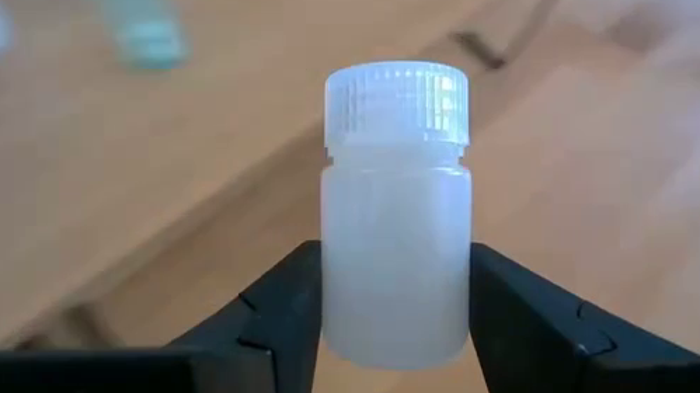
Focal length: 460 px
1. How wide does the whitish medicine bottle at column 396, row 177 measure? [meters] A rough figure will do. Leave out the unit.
0.03
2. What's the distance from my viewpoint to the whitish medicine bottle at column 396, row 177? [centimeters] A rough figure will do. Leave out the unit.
9
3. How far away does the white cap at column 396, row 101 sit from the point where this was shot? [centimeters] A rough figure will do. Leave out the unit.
9
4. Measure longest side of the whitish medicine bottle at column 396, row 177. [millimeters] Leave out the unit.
61
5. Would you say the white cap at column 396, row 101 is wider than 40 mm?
No
